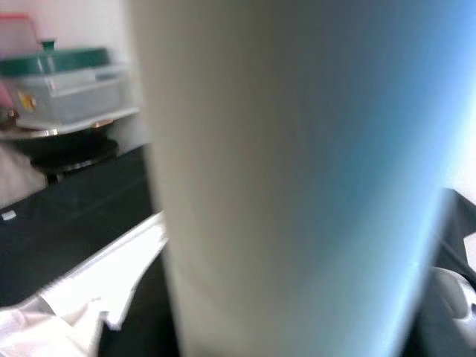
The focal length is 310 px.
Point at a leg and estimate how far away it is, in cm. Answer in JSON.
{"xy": [297, 179], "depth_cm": 5.3}
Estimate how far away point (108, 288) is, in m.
0.368
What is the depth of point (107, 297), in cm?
36.0
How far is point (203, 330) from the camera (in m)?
0.068
